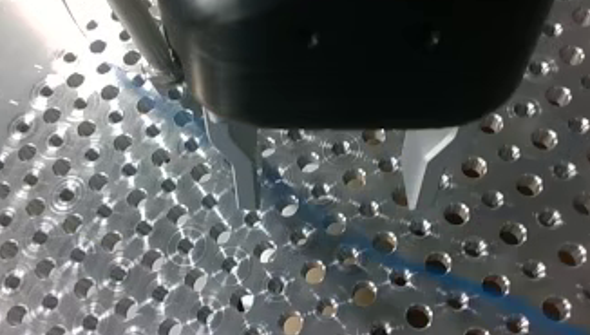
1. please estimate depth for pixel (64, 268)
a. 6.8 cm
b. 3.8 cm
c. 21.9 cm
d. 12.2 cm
c
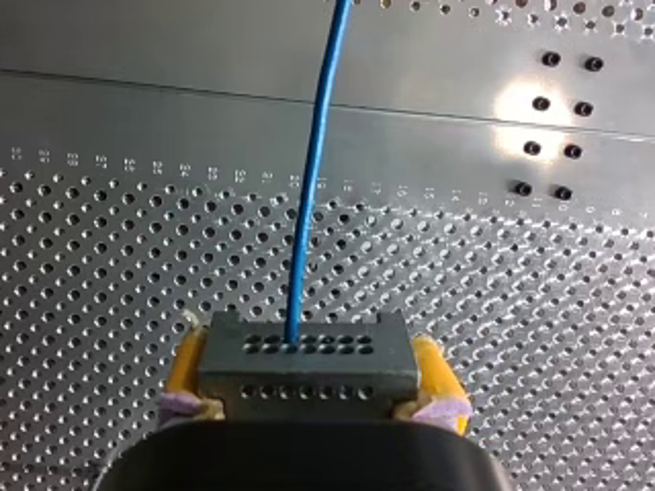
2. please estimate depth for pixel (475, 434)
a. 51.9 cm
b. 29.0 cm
a
